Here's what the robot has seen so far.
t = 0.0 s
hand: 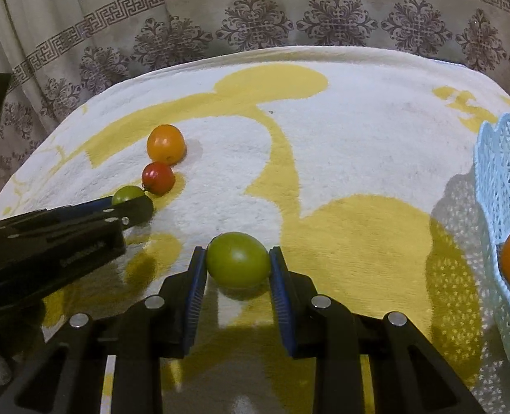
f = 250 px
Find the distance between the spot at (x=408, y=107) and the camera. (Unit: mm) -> 208mm
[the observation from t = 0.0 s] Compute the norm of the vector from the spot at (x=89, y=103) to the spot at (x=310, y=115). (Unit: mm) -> 418mm
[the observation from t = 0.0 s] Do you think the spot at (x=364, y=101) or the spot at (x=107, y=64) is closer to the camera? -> the spot at (x=364, y=101)
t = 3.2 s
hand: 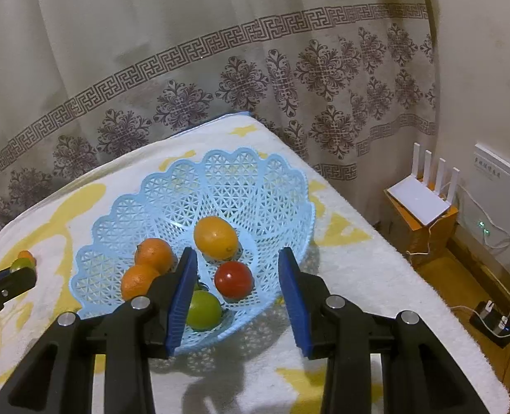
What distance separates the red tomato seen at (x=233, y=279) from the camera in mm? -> 178mm
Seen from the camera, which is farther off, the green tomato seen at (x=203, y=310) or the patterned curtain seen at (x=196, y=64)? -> the patterned curtain
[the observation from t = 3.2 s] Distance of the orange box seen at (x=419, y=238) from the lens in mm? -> 729mm
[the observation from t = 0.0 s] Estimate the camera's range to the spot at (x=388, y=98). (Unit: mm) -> 226mm
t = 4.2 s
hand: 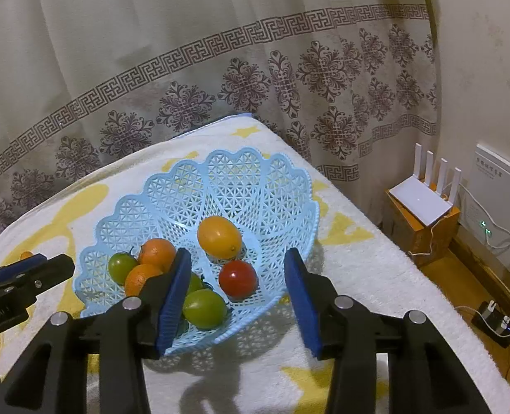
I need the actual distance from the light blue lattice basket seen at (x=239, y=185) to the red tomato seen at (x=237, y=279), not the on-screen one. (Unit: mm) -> 116mm
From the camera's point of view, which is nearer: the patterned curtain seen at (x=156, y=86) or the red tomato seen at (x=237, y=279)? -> the red tomato
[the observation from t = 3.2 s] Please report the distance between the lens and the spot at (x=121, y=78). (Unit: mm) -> 451mm
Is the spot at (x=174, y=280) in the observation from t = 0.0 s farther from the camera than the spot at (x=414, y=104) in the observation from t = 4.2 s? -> nope
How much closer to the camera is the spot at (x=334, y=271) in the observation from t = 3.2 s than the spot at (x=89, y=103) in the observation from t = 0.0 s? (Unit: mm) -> 199mm
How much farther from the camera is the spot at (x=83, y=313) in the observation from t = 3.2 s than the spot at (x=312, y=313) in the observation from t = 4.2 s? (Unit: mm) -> 68mm
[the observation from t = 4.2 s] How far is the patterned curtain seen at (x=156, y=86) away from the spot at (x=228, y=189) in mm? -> 387mm
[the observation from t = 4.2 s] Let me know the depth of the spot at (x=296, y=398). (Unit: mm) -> 119mm
